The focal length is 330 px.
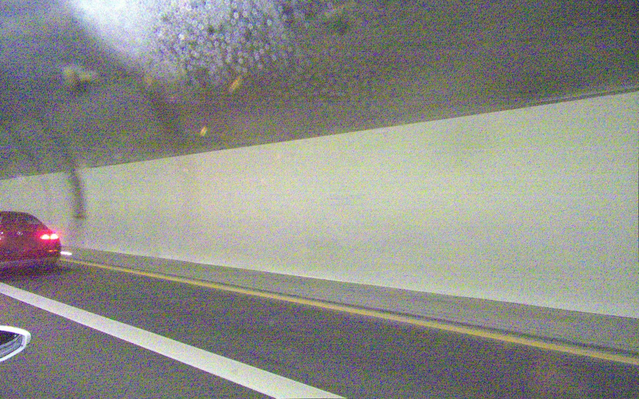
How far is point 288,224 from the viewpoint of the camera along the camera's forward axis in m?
7.77

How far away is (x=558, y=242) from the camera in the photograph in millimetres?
5015

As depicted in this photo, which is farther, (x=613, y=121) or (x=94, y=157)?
(x=94, y=157)

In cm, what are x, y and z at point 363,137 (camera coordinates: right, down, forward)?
(88, -130, 653)

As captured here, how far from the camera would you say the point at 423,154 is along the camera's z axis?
19.8ft

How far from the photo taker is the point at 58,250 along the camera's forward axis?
23.6ft

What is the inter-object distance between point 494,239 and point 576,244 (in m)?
1.09

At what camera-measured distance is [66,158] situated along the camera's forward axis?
43.4ft

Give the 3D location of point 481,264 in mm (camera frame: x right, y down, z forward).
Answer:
(2724, 958, 5497)

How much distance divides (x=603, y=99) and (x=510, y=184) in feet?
5.24

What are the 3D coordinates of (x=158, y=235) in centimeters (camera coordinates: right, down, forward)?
(-515, 91, 1043)

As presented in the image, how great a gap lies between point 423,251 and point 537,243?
177 centimetres

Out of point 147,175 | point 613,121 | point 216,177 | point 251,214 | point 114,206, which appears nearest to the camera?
point 613,121

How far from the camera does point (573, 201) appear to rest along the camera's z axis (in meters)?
4.97

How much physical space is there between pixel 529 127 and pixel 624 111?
3.67 feet

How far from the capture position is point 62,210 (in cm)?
1432

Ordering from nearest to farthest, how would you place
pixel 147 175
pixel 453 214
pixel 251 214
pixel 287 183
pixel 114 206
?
pixel 453 214, pixel 287 183, pixel 251 214, pixel 147 175, pixel 114 206

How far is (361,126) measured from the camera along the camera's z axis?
647 centimetres

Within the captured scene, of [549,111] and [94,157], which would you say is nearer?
[549,111]

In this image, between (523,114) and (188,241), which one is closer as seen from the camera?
(523,114)

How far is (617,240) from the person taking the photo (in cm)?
468

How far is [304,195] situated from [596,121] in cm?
527

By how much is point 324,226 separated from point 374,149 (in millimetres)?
1963
